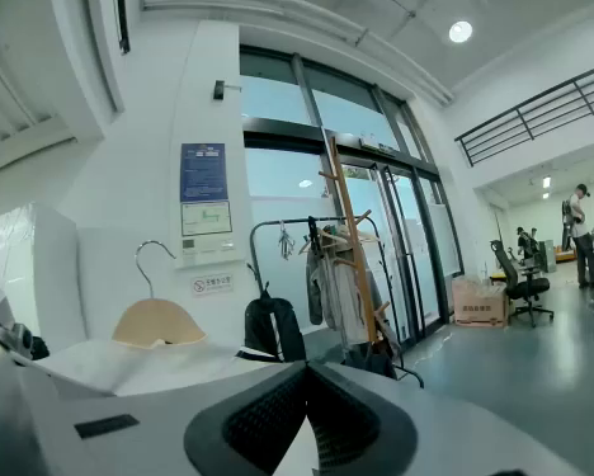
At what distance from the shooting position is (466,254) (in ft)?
8.869

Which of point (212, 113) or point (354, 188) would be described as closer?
point (212, 113)

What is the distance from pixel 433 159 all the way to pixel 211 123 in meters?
3.816

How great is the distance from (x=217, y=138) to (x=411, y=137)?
12.158 feet

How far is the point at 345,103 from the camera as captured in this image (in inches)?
103.87

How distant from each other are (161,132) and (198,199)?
0.621m

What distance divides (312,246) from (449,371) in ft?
5.853

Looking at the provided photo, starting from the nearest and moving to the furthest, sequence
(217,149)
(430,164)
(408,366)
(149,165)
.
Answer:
(149,165) → (217,149) → (408,366) → (430,164)

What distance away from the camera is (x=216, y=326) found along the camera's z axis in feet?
3.249

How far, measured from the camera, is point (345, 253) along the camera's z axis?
124.8 cm

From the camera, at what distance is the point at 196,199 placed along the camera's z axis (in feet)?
3.674

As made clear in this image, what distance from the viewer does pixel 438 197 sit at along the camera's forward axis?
3061 millimetres

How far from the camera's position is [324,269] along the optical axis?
1.357 metres

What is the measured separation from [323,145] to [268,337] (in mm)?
1936

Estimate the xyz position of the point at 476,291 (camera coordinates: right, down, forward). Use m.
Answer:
(2.412, 0.646, 1.898)

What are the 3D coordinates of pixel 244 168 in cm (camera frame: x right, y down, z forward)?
(-36.4, -48.6, 129.8)

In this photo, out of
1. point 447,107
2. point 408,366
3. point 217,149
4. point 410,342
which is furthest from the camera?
point 447,107

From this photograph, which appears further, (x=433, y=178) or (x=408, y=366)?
(x=433, y=178)

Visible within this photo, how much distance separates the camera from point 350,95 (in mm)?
2839

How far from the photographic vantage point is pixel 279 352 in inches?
35.41

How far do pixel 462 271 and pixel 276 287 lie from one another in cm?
343.7

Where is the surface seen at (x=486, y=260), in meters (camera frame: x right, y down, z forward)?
(3.567, 0.316, 2.651)

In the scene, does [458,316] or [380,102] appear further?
[380,102]
